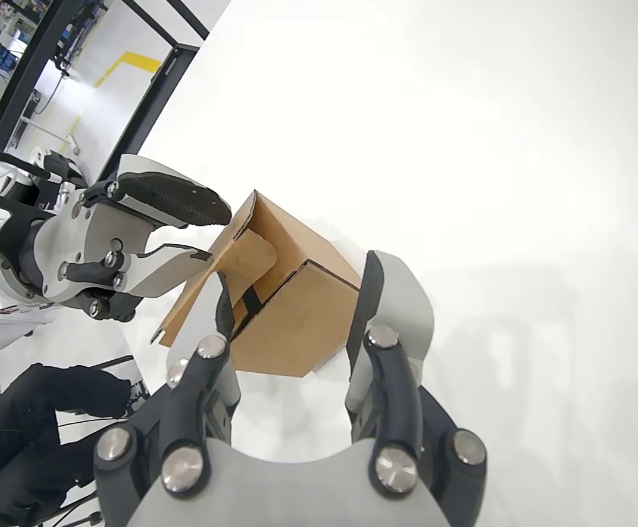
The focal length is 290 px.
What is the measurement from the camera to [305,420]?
0.225 metres

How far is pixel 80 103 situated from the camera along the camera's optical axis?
2180 millimetres

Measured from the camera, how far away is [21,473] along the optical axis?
61.2cm

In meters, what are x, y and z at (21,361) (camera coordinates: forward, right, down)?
(1.667, -1.941, 0.650)

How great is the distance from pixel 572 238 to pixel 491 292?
0.056m

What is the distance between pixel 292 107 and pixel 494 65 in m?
0.194

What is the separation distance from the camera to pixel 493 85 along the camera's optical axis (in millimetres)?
216

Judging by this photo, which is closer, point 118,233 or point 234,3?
point 118,233

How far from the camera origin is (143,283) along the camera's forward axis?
0.149m

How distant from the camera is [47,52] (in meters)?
0.500

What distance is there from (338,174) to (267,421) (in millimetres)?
223

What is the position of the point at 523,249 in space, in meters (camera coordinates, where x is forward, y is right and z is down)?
(0.185, 0.128, -0.007)

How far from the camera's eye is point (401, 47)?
0.868 feet

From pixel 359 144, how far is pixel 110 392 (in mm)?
1087

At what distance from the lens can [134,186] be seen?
0.473 ft

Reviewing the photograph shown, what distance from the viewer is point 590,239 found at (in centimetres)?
17.0

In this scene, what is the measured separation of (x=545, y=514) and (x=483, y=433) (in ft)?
0.157

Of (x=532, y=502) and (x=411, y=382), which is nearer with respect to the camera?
(x=411, y=382)

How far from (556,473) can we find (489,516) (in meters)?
0.044

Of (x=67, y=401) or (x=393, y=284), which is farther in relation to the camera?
(x=67, y=401)

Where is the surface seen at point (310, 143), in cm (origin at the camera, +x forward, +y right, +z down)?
(29.0, -1.2, -12.0)

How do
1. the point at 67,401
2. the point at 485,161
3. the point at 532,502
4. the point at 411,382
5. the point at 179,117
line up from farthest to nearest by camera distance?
the point at 67,401 > the point at 179,117 > the point at 485,161 > the point at 532,502 > the point at 411,382

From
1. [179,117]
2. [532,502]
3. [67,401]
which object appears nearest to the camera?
[532,502]
